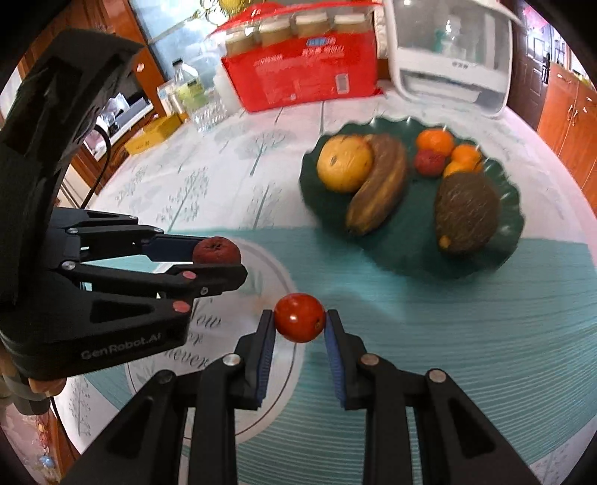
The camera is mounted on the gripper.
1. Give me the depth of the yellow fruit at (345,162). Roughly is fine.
The depth is 19 centimeters.
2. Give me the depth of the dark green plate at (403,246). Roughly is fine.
The depth is 17 centimeters.
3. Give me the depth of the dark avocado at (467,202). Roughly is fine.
The depth is 13 centimeters.
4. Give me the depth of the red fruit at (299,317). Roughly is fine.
The depth is 11 centimeters.
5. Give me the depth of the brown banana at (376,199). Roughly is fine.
The depth is 17 centimeters.
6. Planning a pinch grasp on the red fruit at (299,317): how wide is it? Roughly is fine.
Probably around 3 centimeters.
